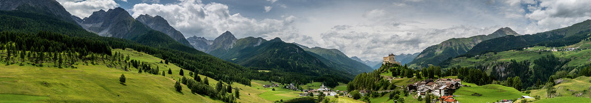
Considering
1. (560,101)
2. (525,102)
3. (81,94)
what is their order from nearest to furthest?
1. (560,101)
2. (525,102)
3. (81,94)

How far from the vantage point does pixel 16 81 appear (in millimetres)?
74961

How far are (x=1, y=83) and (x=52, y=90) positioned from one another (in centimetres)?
1076

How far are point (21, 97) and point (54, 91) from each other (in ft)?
20.2

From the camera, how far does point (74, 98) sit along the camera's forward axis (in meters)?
69.5

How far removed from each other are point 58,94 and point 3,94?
8903mm

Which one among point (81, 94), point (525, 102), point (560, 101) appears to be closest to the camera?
point (560, 101)

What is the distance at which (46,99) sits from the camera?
219ft

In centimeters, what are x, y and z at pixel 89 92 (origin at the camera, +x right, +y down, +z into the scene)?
(-5028, 1012, 7667)

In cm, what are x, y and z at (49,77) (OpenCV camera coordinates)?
(-6532, 691, 8385)

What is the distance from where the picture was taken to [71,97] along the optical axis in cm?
6960

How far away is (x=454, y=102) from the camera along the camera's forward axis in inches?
2817

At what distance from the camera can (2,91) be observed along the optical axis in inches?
2671

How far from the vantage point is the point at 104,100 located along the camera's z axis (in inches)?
2924

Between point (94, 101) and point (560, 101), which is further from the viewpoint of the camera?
point (94, 101)

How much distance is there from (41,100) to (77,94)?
24.4ft

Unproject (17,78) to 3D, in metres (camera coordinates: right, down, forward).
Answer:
(-68.26, 6.66, 78.19)

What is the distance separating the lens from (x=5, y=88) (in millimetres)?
69492

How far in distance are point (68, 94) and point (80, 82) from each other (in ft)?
38.9

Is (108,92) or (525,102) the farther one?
(108,92)

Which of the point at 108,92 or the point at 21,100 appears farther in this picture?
the point at 108,92

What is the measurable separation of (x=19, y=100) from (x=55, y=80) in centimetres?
1690

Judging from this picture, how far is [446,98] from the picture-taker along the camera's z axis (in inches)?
2927
